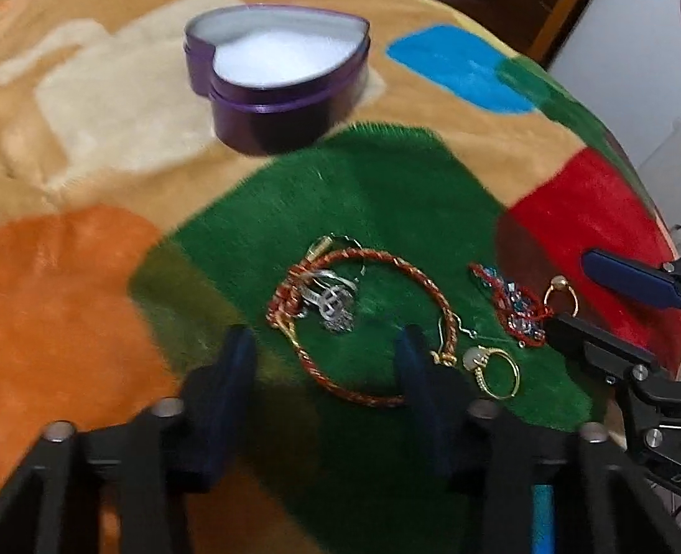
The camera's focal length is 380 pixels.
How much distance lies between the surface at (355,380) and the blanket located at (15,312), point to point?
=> They're about 11.6 centimetres apart.
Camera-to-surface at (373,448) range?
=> Depth: 11.3 centimetres.
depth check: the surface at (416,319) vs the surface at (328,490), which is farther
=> Probably the surface at (416,319).
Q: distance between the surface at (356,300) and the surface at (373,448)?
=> approx 5.2 centimetres
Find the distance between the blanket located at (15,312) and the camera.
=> Estimated at 8.9 centimetres.
